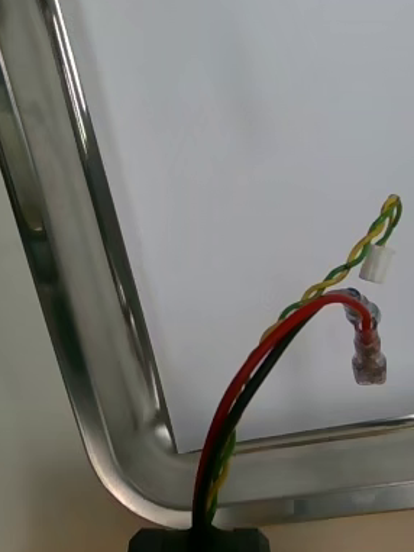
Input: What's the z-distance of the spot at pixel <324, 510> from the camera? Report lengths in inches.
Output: about 8.2 in
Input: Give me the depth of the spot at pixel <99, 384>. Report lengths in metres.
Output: about 0.210 m
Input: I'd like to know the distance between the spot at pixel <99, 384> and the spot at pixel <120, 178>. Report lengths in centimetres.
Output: about 7.7 cm
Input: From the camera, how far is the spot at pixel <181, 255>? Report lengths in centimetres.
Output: about 22.0 cm
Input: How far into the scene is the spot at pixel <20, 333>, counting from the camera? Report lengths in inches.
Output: about 9.6 in
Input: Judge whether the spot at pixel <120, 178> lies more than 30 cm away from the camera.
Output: no
